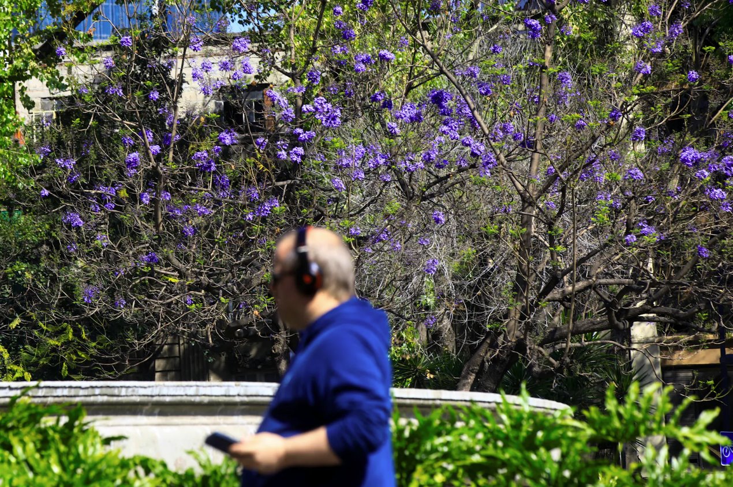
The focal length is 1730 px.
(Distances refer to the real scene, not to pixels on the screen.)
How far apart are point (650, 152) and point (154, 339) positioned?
893 centimetres

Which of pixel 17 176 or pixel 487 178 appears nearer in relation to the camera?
pixel 487 178

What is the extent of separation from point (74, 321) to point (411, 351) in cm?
617

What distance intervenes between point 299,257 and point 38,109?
3713cm

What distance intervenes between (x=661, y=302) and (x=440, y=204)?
665 cm

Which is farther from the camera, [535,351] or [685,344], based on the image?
[685,344]

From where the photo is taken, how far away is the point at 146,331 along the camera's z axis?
1294 inches

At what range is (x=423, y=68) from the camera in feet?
82.2

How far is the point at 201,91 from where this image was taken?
1032 inches

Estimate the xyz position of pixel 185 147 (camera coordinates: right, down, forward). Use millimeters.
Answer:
(-3009, -1593, 28719)

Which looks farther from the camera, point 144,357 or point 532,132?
point 144,357

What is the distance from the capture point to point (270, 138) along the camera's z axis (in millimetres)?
25187

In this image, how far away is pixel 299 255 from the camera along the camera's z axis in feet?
14.9

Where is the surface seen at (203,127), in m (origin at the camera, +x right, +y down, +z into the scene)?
(-2.76, -1.96, 29.19)

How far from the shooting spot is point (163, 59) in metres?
31.3

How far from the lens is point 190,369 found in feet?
134

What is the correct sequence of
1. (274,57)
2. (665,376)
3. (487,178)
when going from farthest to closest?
(665,376), (274,57), (487,178)

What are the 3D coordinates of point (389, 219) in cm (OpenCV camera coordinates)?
(30, -31, 2239)

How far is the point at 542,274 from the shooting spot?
25.1 meters

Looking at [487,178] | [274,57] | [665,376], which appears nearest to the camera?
[487,178]

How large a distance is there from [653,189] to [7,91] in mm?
12781

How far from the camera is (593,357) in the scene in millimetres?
31031

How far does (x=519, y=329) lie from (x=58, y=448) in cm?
1567
